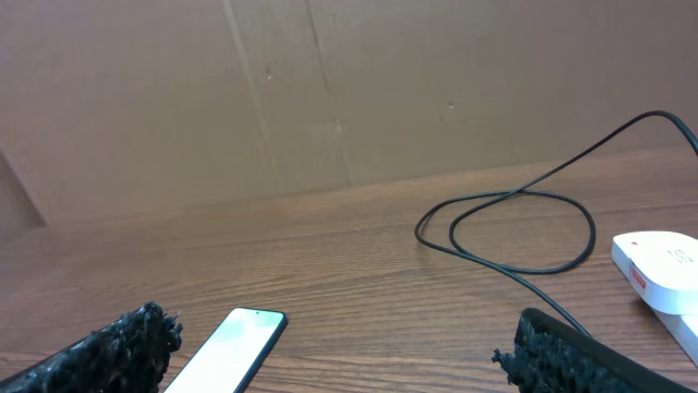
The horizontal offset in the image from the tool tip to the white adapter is 258 mm to the right.
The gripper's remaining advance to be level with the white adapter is 176 mm.
